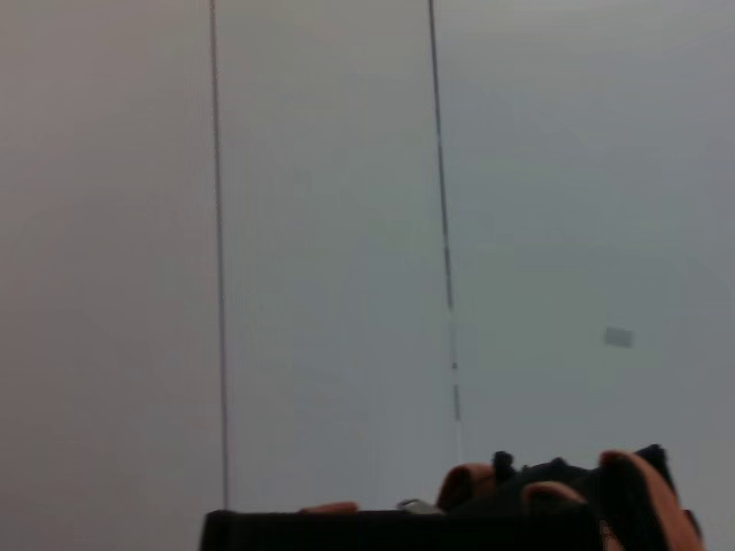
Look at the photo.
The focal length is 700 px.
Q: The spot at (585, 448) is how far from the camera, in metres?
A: Roughly 0.833 m.
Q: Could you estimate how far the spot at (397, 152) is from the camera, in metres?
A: Roughly 0.814 m.
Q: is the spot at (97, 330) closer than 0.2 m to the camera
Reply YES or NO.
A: NO.
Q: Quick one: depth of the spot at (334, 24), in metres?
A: Roughly 0.795 m.
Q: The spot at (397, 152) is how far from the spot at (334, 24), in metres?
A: Roughly 0.159 m.
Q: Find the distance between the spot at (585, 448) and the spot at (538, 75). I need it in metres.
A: Roughly 0.463 m.
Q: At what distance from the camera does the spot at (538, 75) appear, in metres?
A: Roughly 0.887 m.
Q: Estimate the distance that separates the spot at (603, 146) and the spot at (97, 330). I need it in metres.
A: Roughly 0.608 m.
